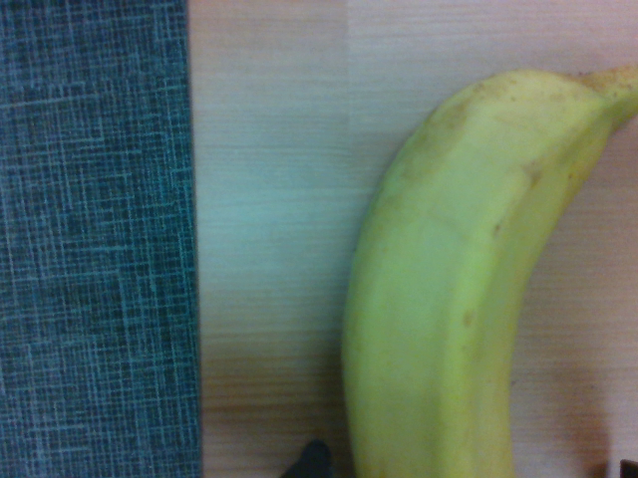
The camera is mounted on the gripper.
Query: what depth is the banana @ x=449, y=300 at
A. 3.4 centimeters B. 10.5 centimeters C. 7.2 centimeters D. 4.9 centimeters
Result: B
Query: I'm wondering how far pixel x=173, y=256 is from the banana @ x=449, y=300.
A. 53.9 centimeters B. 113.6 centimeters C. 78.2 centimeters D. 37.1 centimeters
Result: A
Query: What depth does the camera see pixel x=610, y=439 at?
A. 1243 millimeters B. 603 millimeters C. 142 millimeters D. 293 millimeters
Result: C
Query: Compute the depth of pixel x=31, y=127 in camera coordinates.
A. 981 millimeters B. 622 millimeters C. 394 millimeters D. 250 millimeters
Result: B
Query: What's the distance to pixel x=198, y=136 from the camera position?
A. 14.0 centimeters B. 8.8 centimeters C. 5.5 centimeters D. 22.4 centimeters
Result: A
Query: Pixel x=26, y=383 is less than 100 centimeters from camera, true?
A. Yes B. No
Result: A
